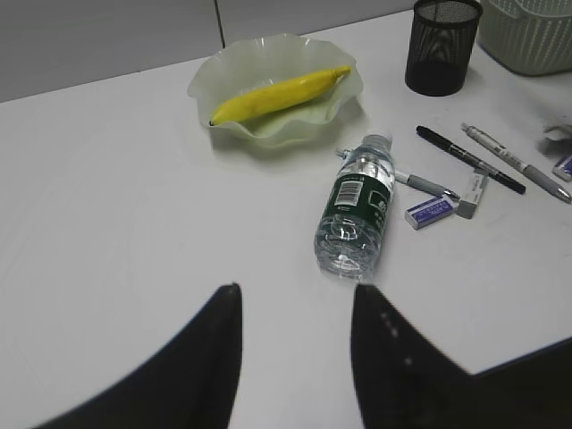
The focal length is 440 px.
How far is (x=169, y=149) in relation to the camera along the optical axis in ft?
1.803

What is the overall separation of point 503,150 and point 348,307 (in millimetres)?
270

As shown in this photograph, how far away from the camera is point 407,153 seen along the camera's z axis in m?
0.515

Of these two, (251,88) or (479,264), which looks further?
(251,88)

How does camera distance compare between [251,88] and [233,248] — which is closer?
[233,248]

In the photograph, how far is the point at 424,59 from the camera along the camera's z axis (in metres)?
0.558

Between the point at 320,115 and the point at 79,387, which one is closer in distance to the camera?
the point at 79,387

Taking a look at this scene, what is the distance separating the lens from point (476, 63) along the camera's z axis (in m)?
0.629

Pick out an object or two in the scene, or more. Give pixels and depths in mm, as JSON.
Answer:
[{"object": "bottle", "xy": [357, 210], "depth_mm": 386}]

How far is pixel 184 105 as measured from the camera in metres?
0.612

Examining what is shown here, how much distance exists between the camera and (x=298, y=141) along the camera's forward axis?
54.3cm

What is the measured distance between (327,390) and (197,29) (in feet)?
1.781

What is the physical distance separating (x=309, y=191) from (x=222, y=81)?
0.214 meters

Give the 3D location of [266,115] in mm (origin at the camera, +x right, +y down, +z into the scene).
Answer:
(-26, -109, 578)

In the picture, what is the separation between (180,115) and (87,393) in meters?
0.362

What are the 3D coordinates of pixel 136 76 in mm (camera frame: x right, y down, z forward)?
(-228, -185, 672)

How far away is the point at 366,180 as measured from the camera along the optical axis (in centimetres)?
41.0

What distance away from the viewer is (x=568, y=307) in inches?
14.70
